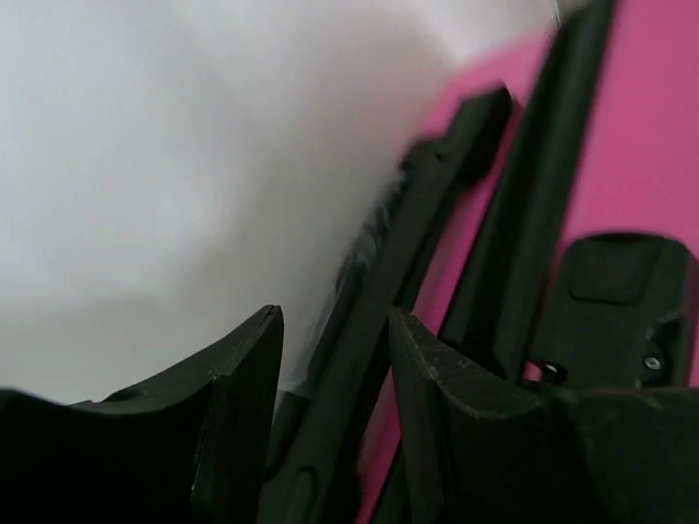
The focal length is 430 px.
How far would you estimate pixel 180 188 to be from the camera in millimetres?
196

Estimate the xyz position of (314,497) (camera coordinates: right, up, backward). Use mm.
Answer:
(-14, -81, -151)

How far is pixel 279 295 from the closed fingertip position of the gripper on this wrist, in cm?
8.5

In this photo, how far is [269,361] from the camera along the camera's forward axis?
0.125 metres

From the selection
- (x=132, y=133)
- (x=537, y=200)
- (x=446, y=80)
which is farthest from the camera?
(x=446, y=80)

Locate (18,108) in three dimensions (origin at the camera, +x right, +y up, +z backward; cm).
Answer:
(-12.6, 6.0, -16.0)

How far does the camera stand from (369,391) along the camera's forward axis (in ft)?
0.542

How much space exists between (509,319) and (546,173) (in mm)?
57

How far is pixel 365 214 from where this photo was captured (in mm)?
262

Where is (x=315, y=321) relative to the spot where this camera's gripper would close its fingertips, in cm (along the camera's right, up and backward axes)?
(-1.5, -1.4, -9.1)

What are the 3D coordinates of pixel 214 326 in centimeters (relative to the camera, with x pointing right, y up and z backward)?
(-6.7, -2.9, -20.8)

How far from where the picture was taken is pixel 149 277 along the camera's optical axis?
0.622 feet

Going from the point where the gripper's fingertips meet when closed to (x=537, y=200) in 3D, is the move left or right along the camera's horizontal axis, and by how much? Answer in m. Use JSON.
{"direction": "right", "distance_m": 0.071}

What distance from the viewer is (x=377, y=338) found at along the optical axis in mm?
173

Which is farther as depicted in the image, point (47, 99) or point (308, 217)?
point (308, 217)

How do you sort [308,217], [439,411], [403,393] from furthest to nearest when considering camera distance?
[308,217] > [403,393] > [439,411]

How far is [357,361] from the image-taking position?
171mm

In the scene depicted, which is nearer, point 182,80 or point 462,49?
point 182,80

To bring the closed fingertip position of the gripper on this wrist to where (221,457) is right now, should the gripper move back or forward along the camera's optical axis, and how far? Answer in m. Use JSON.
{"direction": "back", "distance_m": 0.070}

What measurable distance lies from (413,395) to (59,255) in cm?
15.4

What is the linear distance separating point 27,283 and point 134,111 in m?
0.082

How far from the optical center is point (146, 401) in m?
0.068

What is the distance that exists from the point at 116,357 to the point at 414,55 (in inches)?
9.92

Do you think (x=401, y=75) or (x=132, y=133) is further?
(x=401, y=75)

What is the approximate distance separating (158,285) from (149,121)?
7.3 centimetres

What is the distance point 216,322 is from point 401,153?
0.157 metres

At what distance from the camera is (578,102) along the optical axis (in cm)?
16.0
